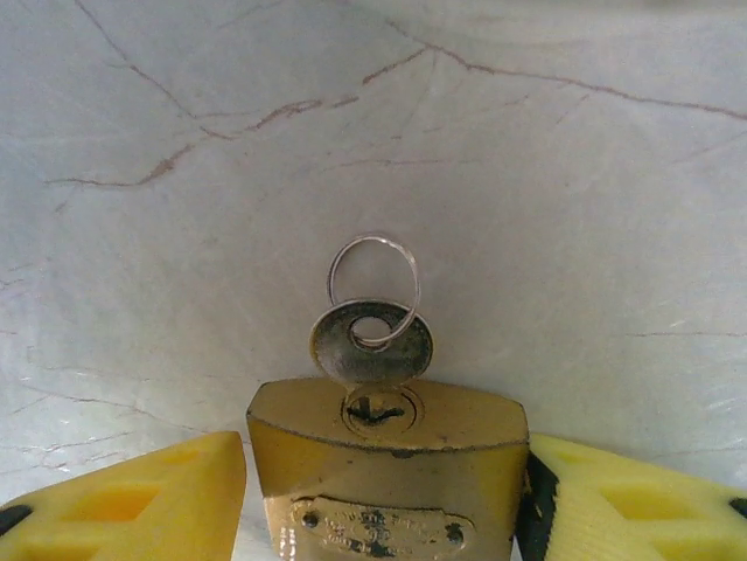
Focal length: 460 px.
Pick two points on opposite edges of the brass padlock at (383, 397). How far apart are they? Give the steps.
Real size ≈ 4.6 cm
Endpoints: (255, 397), (503, 397)
Apparent size = 503 - 255 = 248 px
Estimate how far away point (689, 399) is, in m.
0.08
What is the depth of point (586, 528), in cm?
6.1
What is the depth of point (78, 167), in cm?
7.8
